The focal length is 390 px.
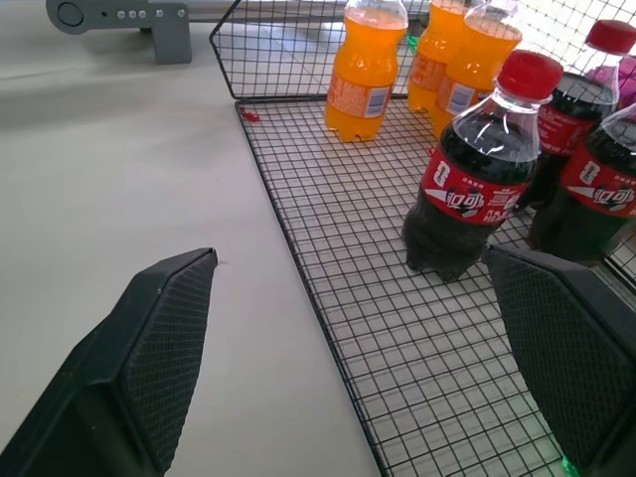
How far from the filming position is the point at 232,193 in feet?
1.099

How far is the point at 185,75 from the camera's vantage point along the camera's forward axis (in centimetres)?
46.8

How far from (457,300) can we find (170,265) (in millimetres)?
251

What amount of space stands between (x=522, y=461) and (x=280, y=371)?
14.4 centimetres

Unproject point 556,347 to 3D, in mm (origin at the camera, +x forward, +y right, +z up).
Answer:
(73, 45, -20)

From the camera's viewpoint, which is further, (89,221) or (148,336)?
(89,221)

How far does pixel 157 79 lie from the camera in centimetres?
45.0

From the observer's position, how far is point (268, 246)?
11.77 inches

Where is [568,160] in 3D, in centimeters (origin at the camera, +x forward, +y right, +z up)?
(31.6, 20.7, 6.4)

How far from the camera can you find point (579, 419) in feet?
0.218

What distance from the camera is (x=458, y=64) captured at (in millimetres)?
386

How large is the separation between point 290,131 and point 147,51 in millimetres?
237

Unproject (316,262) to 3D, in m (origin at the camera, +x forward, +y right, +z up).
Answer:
(0.296, 0.001, -0.018)

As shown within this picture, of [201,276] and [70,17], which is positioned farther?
[70,17]

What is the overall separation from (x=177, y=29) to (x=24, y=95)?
0.588ft

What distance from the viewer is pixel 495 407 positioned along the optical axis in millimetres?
235

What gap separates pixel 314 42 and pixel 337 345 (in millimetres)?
489

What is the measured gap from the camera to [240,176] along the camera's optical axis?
1.160 ft

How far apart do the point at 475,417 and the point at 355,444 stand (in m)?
0.076

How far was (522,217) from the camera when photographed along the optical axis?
1.195 ft

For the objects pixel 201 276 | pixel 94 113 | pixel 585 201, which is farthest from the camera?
pixel 94 113

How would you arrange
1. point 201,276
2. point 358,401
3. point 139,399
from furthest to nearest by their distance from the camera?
point 358,401 > point 201,276 > point 139,399

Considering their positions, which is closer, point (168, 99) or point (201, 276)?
point (201, 276)
